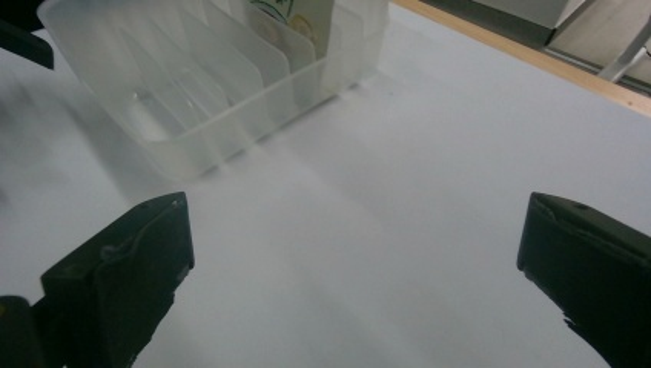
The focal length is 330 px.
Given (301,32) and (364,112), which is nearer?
(301,32)

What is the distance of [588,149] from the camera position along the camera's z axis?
0.843 ft

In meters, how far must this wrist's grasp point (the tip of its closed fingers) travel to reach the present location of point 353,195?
0.126

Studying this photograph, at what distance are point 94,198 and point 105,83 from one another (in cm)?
10.0

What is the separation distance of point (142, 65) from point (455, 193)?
10.81 inches

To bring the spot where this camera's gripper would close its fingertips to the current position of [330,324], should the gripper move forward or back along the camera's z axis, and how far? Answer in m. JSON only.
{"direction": "forward", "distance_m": 0.075}

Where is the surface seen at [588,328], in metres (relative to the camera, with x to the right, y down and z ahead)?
(0.054, 0.030, 0.067)

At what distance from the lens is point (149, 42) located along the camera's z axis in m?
0.285

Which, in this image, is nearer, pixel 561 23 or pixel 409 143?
pixel 409 143

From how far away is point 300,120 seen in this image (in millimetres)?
284

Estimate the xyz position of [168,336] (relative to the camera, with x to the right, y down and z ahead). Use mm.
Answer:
(-88, 86, 187)

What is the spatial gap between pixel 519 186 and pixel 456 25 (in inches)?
10.16

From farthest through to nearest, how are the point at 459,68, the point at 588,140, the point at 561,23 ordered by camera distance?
the point at 561,23 > the point at 459,68 > the point at 588,140

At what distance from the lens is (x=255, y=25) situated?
290 mm

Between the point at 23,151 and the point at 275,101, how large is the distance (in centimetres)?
21.6

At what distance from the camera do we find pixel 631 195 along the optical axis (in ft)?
0.757

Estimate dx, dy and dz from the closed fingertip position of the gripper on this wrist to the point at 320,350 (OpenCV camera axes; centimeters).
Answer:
(-1.1, 8.4, 6.7)

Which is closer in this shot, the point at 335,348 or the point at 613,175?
the point at 335,348

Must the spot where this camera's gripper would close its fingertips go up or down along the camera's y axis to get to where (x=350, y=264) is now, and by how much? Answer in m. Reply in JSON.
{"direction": "down", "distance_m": 0.044}

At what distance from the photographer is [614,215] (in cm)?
22.2

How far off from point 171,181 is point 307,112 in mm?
124

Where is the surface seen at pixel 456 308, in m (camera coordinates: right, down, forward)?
(0.075, 0.072, 0.190)

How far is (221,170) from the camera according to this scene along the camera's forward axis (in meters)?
0.253

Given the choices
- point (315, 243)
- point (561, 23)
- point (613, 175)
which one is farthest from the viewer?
point (561, 23)

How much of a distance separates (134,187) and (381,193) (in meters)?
0.183

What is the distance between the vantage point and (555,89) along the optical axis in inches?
11.83

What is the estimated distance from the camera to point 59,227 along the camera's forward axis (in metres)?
0.229
